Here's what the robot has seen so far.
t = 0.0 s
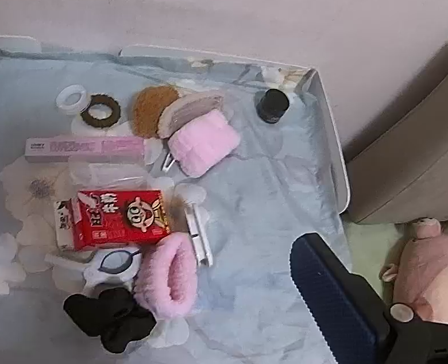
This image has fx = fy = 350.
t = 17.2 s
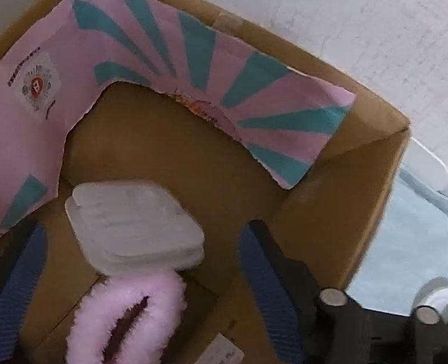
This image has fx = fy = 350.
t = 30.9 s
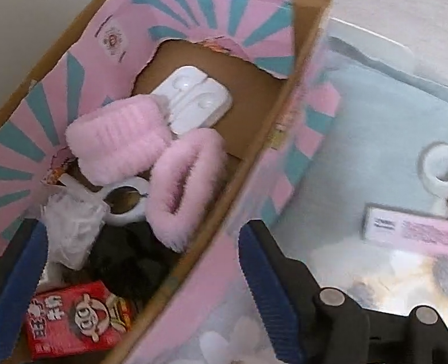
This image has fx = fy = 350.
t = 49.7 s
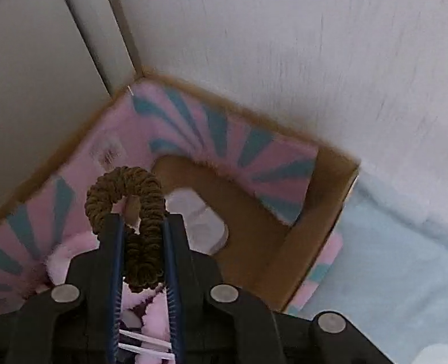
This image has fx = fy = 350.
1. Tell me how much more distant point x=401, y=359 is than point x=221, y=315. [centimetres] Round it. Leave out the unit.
14
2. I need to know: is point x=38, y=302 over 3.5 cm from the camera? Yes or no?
Yes
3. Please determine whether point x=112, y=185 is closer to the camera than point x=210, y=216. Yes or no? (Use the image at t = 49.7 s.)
Yes
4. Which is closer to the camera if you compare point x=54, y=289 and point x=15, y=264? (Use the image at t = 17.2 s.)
point x=15, y=264
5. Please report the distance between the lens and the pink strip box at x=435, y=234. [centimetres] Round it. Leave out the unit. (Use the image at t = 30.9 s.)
20
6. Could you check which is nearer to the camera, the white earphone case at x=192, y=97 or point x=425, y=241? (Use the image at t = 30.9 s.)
point x=425, y=241
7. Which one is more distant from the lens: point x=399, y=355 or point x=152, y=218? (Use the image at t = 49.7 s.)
point x=399, y=355
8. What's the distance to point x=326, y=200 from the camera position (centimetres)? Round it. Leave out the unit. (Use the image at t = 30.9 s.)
23
